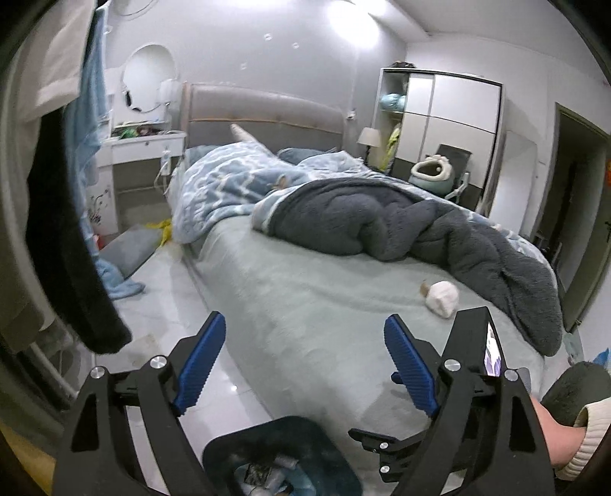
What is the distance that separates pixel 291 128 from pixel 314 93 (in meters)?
0.541

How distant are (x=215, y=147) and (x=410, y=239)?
121.5 cm

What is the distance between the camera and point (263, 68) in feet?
4.885

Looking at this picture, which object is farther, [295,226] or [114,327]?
[295,226]

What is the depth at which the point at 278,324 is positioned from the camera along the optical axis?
406 mm

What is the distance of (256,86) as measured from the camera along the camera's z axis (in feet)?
5.057

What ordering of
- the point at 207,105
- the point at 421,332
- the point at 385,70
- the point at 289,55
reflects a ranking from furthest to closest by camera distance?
1. the point at 385,70
2. the point at 289,55
3. the point at 207,105
4. the point at 421,332

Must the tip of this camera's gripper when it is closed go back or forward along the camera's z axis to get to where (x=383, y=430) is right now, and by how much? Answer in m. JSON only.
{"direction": "forward", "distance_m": 0.095}

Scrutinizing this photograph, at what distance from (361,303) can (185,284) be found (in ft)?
3.011

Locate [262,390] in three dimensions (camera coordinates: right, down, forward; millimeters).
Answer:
(-96, 326, 479)

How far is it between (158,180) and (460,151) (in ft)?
8.262

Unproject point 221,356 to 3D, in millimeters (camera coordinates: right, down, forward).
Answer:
(-290, 364, 733)

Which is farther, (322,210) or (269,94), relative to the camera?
(269,94)

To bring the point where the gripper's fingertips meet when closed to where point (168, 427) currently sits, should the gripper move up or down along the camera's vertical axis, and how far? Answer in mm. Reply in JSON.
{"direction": "down", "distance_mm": 20}

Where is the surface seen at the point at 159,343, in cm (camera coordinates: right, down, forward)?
(-53.6, 33.8, 70.6)

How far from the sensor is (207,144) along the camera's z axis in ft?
4.514

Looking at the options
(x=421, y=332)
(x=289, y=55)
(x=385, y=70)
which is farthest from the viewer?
(x=385, y=70)

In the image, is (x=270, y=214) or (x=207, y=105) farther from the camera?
(x=207, y=105)

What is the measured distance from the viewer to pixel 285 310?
41.0cm

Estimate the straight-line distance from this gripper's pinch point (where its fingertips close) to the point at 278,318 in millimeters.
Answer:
296

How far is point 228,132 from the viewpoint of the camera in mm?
1441

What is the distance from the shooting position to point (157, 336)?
2.393 feet

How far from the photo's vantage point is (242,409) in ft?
1.880

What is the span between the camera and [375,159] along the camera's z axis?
8.611ft

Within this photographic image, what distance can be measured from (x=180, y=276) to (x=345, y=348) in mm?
1014

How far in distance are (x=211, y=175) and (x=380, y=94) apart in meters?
2.522

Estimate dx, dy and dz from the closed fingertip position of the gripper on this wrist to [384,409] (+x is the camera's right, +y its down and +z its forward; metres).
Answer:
(0.106, 0.171, 0.112)
